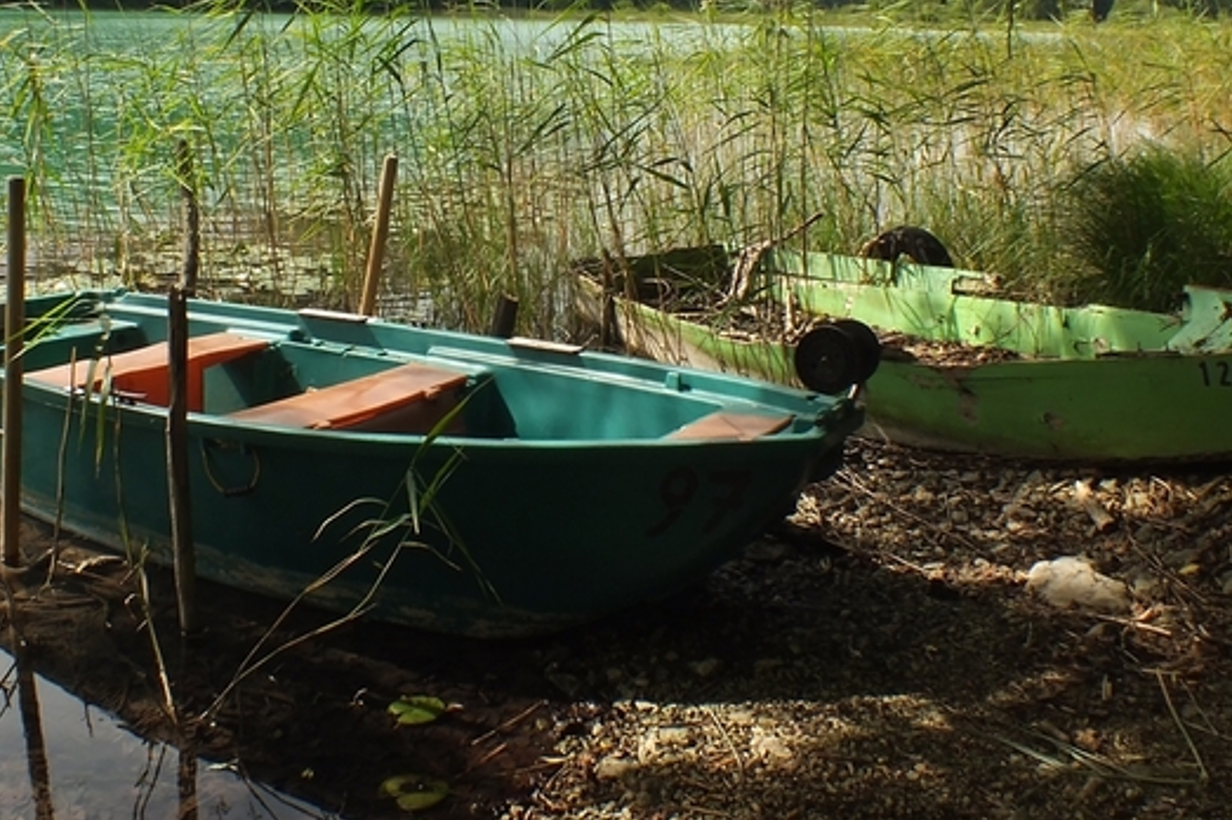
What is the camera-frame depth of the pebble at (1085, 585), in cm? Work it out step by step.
Edges: (1026, 582), (1130, 593)
Real span parallel to the image plane ≈ 34.3 cm
Span in the image = √((1130 - 1026)² + (593 - 582)²) = 105 px
Focal length ≈ 1420 px
Depth = focal length · real span / span in the image = 1420 · 34.3 / 105 = 463.9 cm
